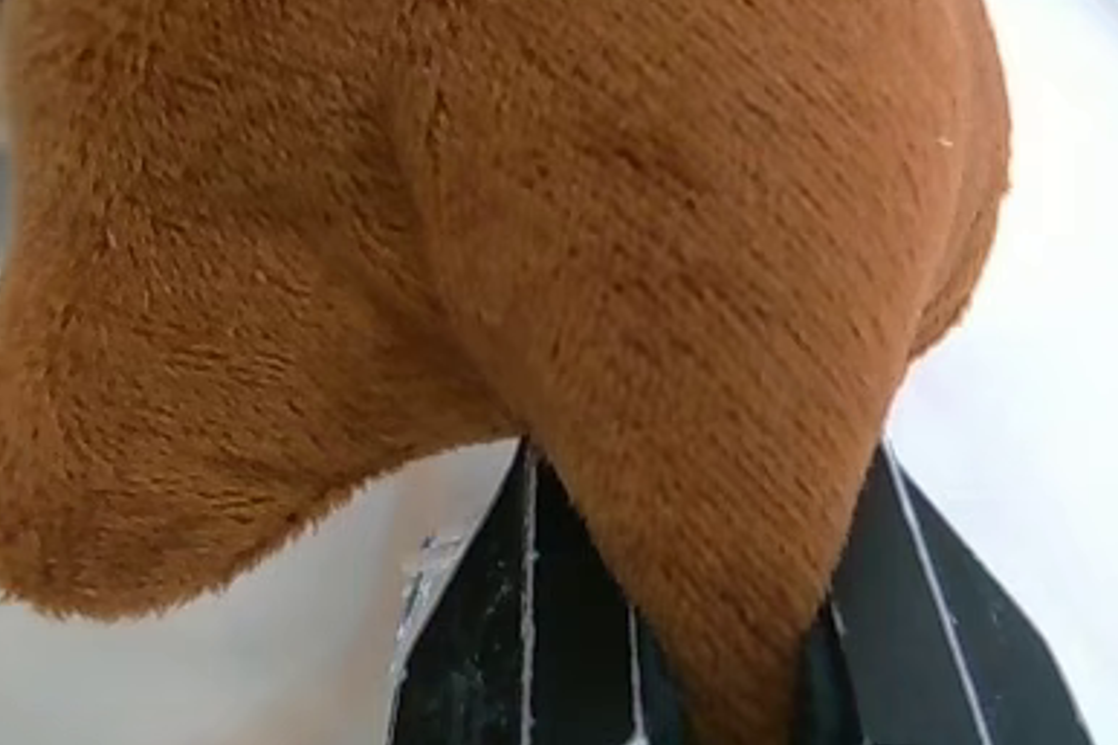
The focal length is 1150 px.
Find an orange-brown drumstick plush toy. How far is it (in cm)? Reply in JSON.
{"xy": [505, 56], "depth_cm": 7.0}
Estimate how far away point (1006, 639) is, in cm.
6.3
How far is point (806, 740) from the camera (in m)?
0.062
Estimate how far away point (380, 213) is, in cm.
7.5
